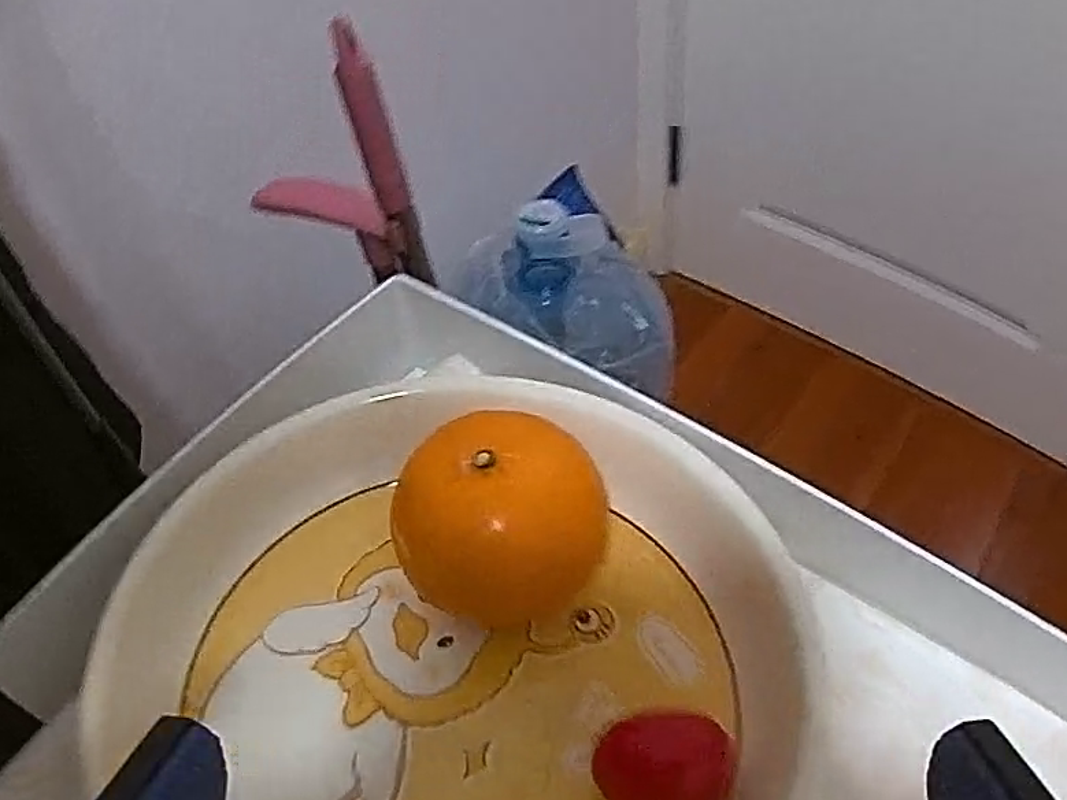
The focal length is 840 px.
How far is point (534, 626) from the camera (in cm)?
24.2
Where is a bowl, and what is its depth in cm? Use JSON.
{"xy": [334, 450], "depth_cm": 25.7}
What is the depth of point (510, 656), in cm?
23.7
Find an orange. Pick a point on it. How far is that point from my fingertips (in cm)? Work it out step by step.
Where the fingertips would meet: pixel (576, 721), depth: about 12.9 cm
Orange: pixel (501, 511), depth: about 21.2 cm
Forward = object depth - fingertip depth = 21.2 - 12.9 = 8.3 cm
Right of the fingertips: about -1.8 cm
Down from the fingertips: about -3.1 cm
Distance = sqrt(forward^2 + right^2 + down^2) = sqrt(8.3^2 + (-1.8)^2 + (-3.1)^2) = 9.0 cm
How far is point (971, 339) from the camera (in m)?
1.133
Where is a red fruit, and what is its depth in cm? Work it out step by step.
Location: (662, 765)
Edges: (592, 767), (734, 767)
Apparent size = 734 - 592 = 142 px
True size: about 3.5 cm
Depth = focal length * true size / apparent size = 840 * 3.5 / 142 = 20.7 cm
